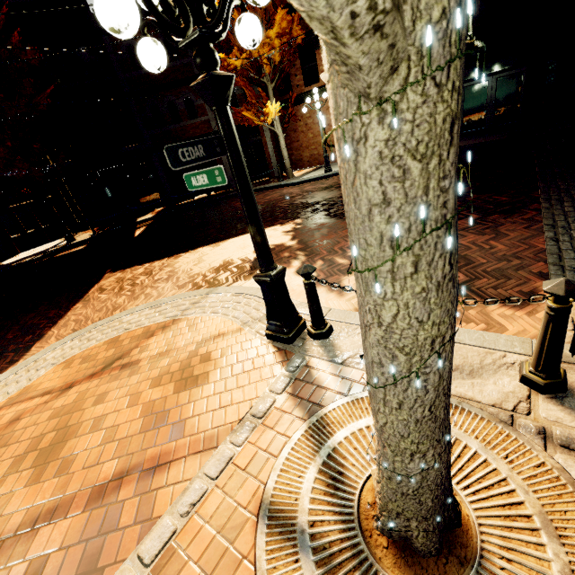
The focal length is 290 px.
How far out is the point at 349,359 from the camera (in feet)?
9.41

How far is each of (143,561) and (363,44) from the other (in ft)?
8.80

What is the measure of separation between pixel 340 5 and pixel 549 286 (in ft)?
7.15

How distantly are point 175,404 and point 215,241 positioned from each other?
6493mm

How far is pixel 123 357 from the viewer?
163 inches

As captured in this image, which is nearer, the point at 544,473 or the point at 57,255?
the point at 544,473

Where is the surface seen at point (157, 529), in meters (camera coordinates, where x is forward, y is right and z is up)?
(1.92, -0.87, -1.62)

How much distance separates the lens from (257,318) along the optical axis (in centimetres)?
404

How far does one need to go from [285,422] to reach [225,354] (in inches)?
51.8

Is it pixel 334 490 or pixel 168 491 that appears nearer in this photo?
pixel 334 490

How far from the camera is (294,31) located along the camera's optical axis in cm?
1273

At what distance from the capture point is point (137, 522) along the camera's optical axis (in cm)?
203

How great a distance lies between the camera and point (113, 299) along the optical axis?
21.1ft

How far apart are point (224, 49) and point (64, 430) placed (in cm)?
1805

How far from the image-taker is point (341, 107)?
0.66 metres

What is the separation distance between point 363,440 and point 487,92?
16.7 metres

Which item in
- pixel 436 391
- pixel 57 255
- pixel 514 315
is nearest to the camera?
pixel 436 391

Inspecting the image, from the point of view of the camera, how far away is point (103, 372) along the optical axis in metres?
3.86

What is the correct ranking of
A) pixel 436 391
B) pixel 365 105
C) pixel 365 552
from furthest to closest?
pixel 365 552 > pixel 436 391 > pixel 365 105

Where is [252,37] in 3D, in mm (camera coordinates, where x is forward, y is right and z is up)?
(2549, -315, 2218)

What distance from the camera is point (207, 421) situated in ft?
8.65

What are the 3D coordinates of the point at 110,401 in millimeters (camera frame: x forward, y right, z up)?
(3201, -1976, -1265)

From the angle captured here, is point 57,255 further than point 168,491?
Yes
